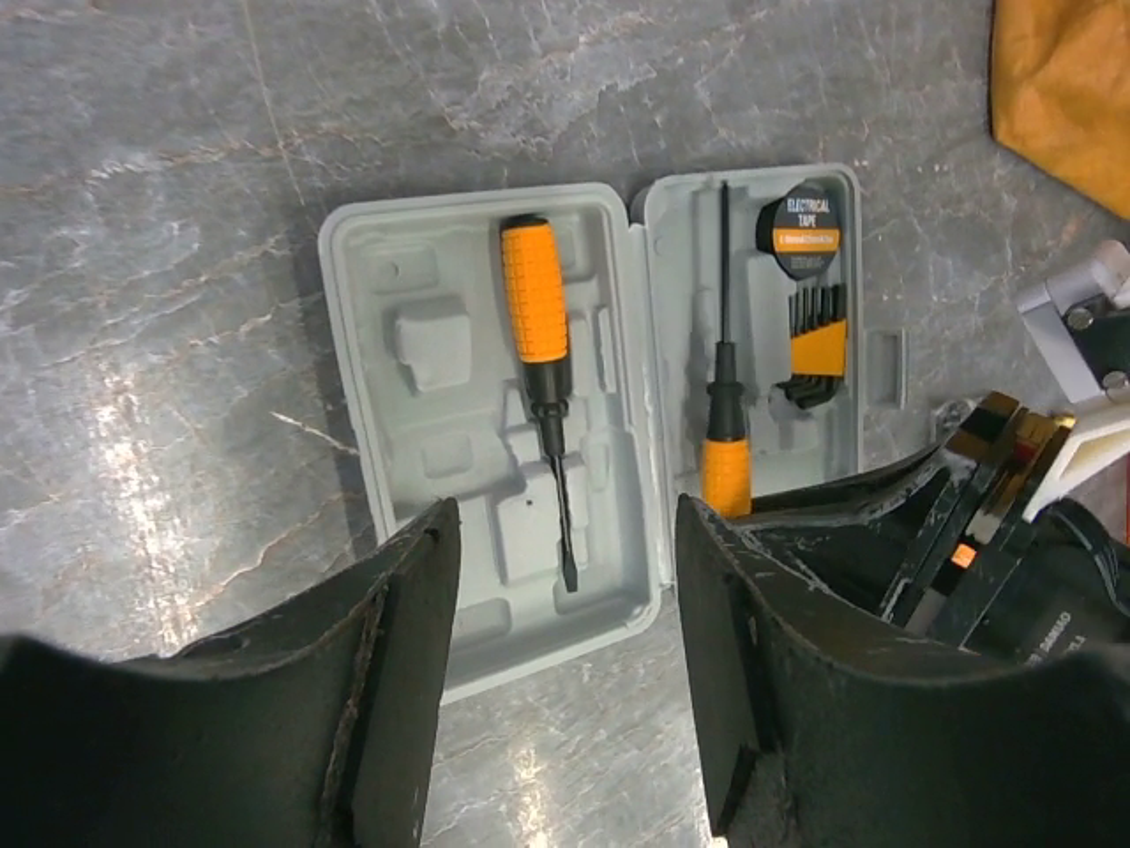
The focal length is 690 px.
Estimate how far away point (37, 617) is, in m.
0.240
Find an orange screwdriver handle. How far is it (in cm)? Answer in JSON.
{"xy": [532, 269], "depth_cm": 26.8}
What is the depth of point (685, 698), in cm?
37.6
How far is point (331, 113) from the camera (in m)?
0.249
